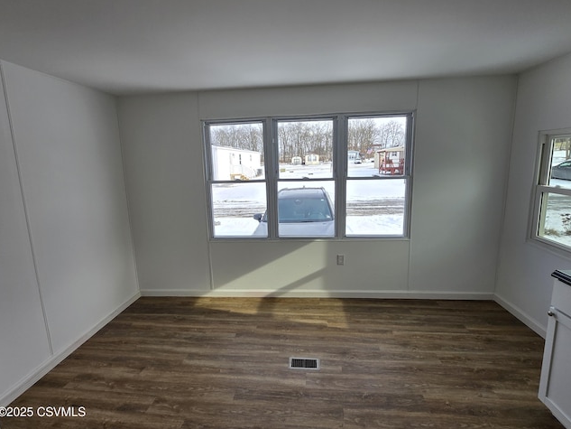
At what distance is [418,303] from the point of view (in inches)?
136

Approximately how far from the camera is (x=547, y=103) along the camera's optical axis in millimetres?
2658

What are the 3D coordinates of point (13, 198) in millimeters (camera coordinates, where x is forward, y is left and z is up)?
(2200, 2061, 122)

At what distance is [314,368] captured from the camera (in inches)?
94.1

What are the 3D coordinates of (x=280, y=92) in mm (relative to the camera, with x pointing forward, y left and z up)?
(3268, 51, 1365)

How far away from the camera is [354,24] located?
1.78m

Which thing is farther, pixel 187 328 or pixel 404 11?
pixel 187 328

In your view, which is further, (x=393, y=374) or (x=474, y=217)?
(x=474, y=217)

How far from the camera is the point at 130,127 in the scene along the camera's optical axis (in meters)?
3.44

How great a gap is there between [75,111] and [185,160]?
3.68 ft

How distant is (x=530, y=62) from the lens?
263cm

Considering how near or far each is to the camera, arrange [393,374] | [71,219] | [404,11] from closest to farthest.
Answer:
[404,11] < [393,374] < [71,219]

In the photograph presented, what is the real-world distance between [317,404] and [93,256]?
8.46 feet

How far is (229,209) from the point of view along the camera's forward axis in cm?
363

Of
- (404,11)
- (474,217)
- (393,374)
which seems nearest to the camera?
(404,11)

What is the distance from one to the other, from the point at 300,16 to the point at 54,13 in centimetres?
133

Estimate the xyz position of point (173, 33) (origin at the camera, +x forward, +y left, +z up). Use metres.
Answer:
(1.84, 0.71, 1.14)

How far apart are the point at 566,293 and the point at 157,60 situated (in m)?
3.19

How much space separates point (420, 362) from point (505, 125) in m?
2.59

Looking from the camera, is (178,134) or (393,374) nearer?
(393,374)

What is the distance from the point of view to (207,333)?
296 cm

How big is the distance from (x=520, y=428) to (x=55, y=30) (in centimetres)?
375

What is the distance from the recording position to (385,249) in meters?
3.48
